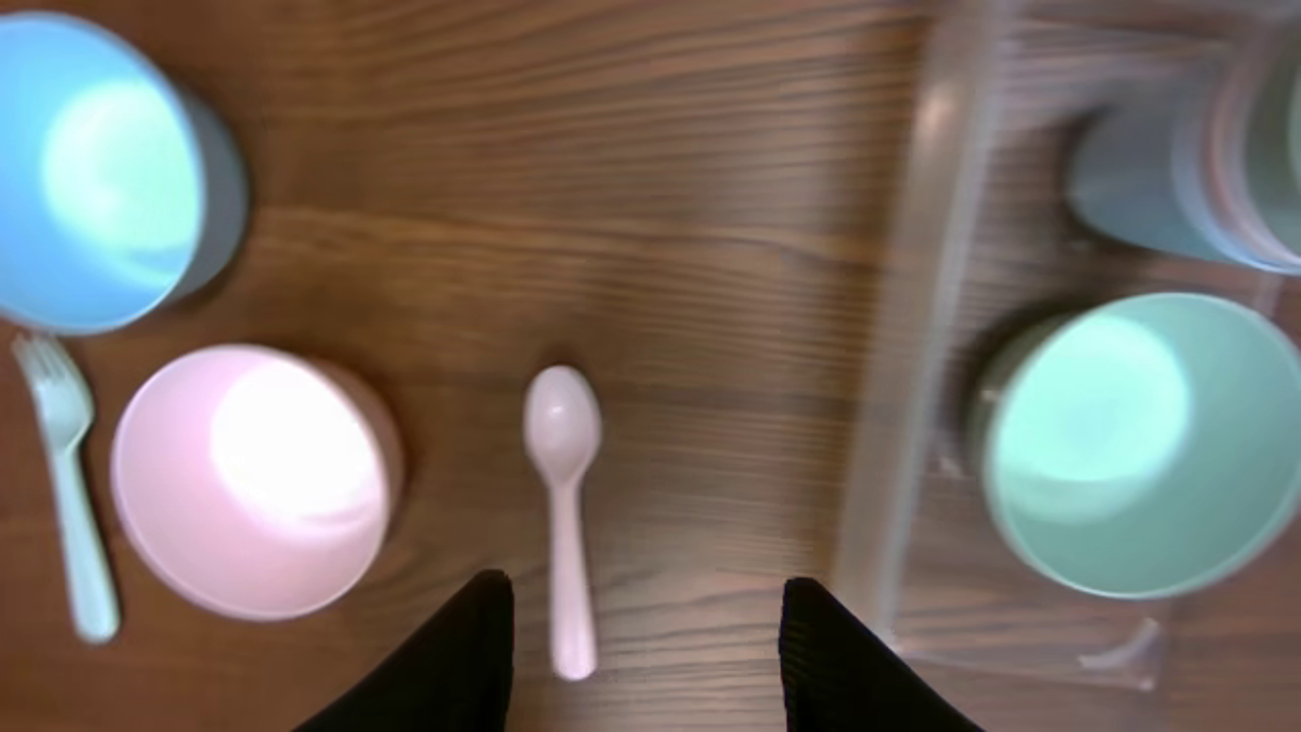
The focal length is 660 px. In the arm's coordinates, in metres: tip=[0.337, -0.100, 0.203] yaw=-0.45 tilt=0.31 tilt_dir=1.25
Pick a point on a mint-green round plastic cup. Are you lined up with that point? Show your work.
Mint-green round plastic cup: pixel (1141, 409)
Where the gripper would land: (670, 372)
Error right in the picture ~ 0.207 m
Error up in the picture ~ -0.012 m
Picture right, in the arm's axes = (cos(yaw), sin(yaw)) = (cos(-0.45), sin(-0.45)) = (0.900, -0.435)
Picture up, in the arm's axes = (-sin(yaw), cos(yaw)) = (0.435, 0.900)
Move = error right * picture right + error up * picture up = 0.207 * (0.900, -0.435) + (-0.012) * (0.435, 0.900) = (0.181, -0.101) m
New position = tip + move = (0.337, -0.100) + (0.181, -0.101) = (0.518, -0.201) m
Distance to move = sqrt(0.181**2 + (-0.101)**2) = 0.207 m
Lined up (within 0.02 m)? 0.207 >= 0.02, so no
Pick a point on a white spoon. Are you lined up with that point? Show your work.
White spoon: pixel (562, 413)
Where the gripper would land: (670, 372)
Error right in the picture ~ -0.049 m
Error up in the picture ~ -0.018 m
Picture right, in the arm's axes = (cos(yaw), sin(yaw)) = (cos(-0.45), sin(-0.45)) = (0.900, -0.435)
Picture up, in the arm's axes = (-sin(yaw), cos(yaw)) = (0.435, 0.900)
Move = error right * picture right + error up * picture up = -0.049 * (0.900, -0.435) + (-0.018) * (0.435, 0.900) = (-0.052, 0.005) m
New position = tip + move = (0.337, -0.100) + (-0.052, 0.005) = (0.285, -0.095) m
Distance to move = sqrt((-0.052)**2 + 0.005**2) = 0.052 m
Lined up (within 0.02 m)? 0.052 >= 0.02, so no
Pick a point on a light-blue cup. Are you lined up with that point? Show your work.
Light-blue cup: pixel (125, 184)
Where the gripper would land: (670, 372)
Error right in the picture ~ -0.252 m
Error up in the picture ~ 0.084 m
Picture right, in the arm's axes = (cos(yaw), sin(yaw)) = (cos(-0.45), sin(-0.45)) = (0.900, -0.435)
Picture up, in the arm's axes = (-sin(yaw), cos(yaw)) = (0.435, 0.900)
Move = error right * picture right + error up * picture up = -0.252 * (0.900, -0.435) + 0.084 * (0.435, 0.900) = (-0.190, 0.185) m
New position = tip + move = (0.337, -0.100) + (-0.190, 0.185) = (0.147, 0.085) m
Distance to move = sqrt((-0.190)**2 + 0.185**2) = 0.265 m
Lined up (within 0.02 m)? 0.265 >= 0.02, so no
